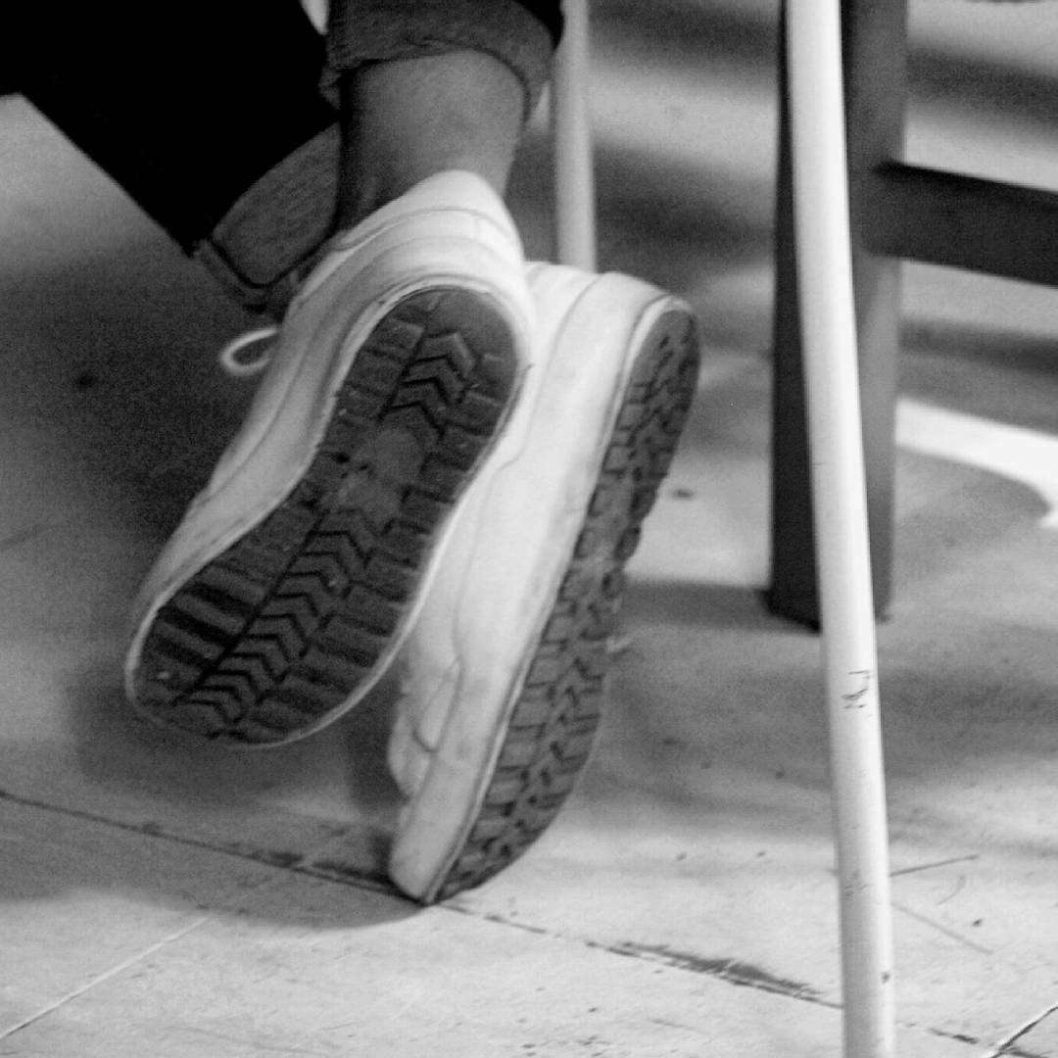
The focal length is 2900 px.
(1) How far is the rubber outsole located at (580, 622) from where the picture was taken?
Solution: around 112.6 cm
